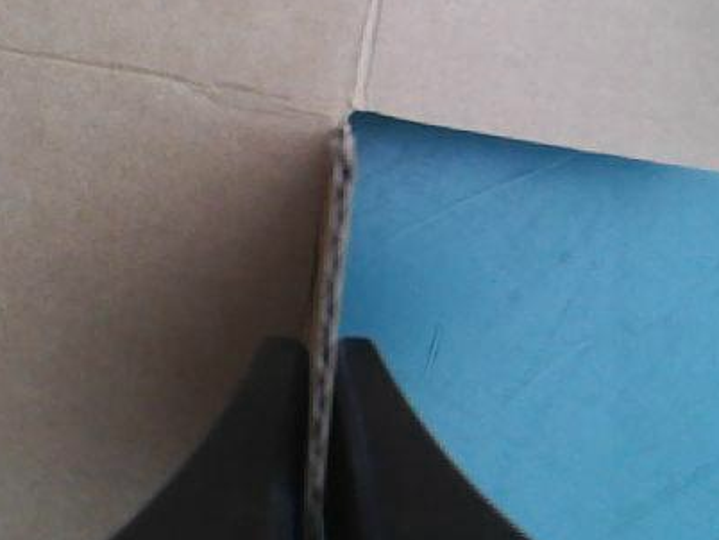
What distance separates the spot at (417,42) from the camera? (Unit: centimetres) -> About 19.7 centimetres.
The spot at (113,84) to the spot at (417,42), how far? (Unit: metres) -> About 0.069 metres.
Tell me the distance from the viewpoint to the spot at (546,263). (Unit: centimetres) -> About 21.0 centimetres.
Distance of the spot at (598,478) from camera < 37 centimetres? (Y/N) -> Y.
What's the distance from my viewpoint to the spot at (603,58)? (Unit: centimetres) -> About 20.2 centimetres.
